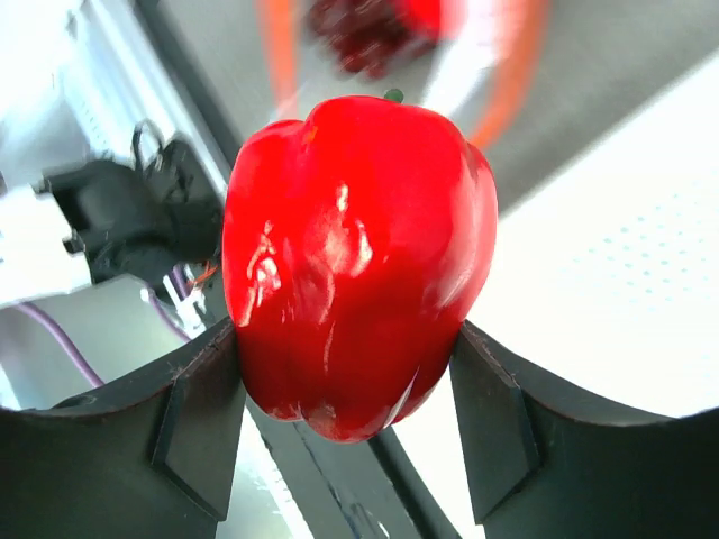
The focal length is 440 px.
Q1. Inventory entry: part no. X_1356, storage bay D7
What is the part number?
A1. The part number is X_1356.

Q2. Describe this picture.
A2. Two dark gripper fingers hold a glossy red bell pepper above a blurry background with grey and white surfaces, a black object and a purple cable.

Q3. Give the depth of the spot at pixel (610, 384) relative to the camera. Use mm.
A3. 313 mm

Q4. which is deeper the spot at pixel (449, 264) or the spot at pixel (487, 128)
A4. the spot at pixel (487, 128)

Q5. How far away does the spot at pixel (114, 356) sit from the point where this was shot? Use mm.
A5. 525 mm

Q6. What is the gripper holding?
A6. The gripper is holding a shiny red bell pepper.

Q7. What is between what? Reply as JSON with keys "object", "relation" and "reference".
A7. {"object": "red bell pepper", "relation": "between", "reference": "two dark gripper fingers"}

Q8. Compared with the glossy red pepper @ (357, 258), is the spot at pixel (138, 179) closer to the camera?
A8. no

